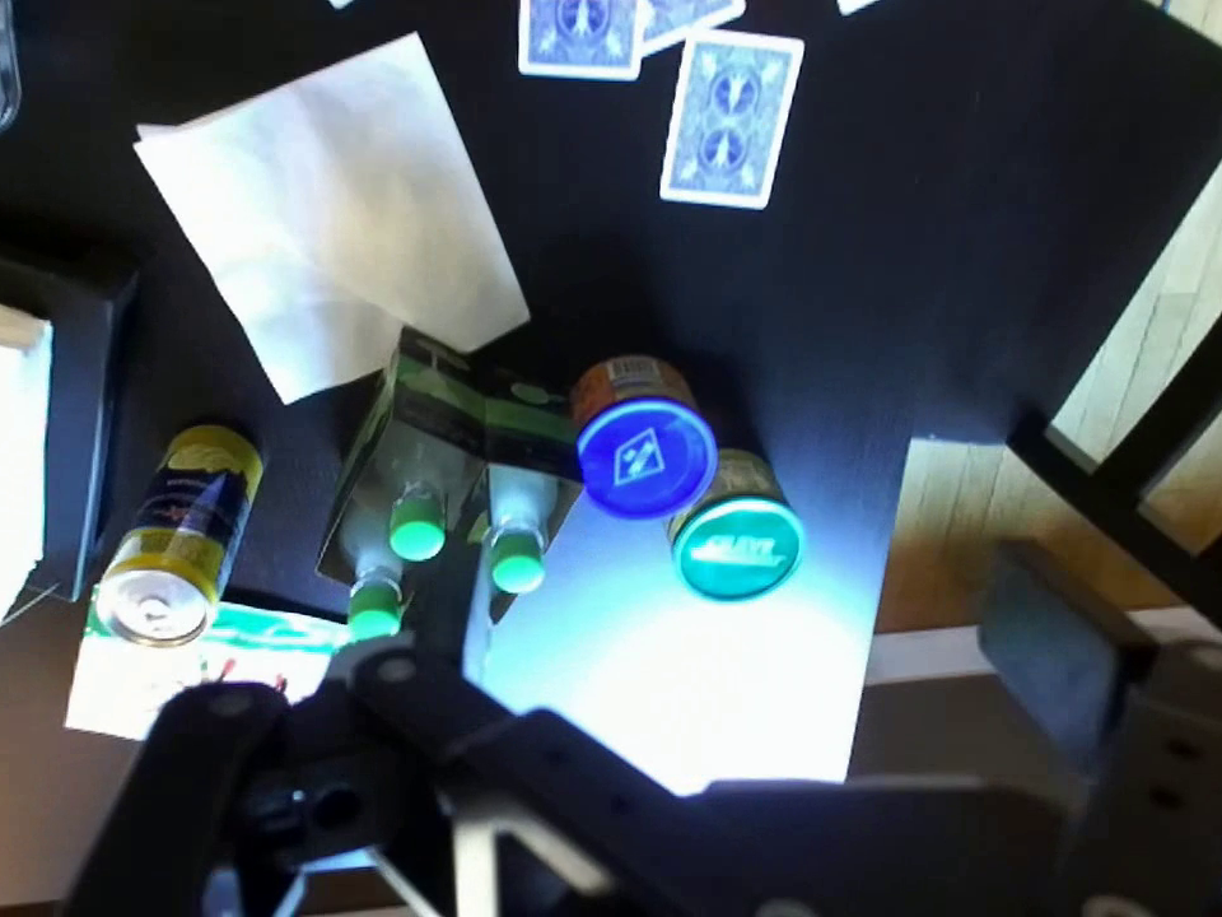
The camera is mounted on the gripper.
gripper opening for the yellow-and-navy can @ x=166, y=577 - 2.2 in.
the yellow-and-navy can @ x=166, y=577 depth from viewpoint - 18.0 in.
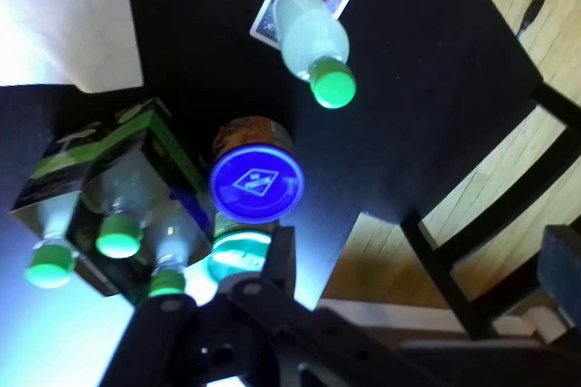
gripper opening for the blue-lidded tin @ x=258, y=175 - 3.2 in.
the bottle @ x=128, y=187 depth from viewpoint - 13.5 in.
